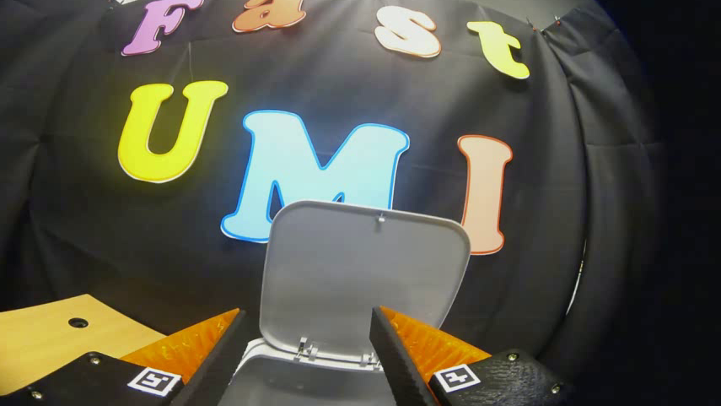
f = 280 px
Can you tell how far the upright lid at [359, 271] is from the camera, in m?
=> 0.246 metres or so.
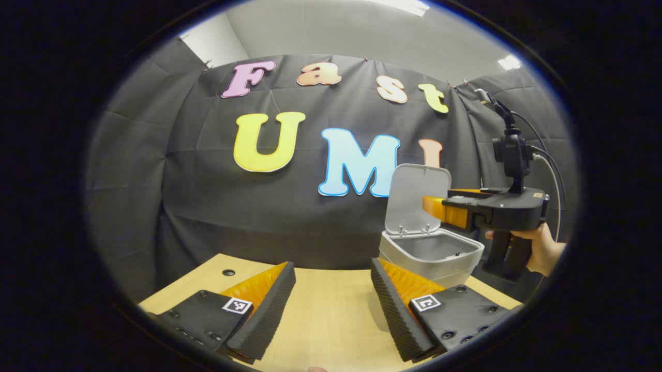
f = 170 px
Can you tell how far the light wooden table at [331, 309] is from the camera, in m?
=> 0.415 metres or so.
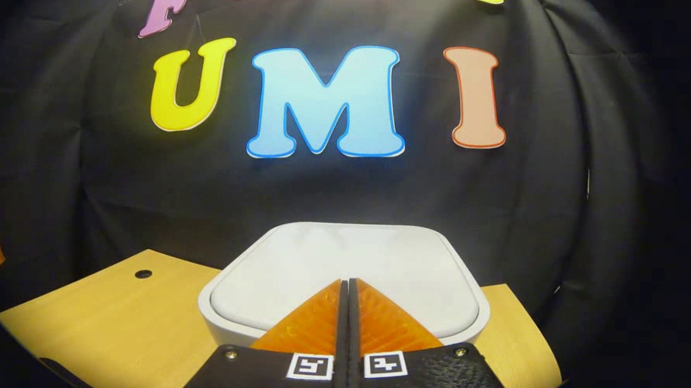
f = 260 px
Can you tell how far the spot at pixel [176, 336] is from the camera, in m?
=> 0.322 metres or so.
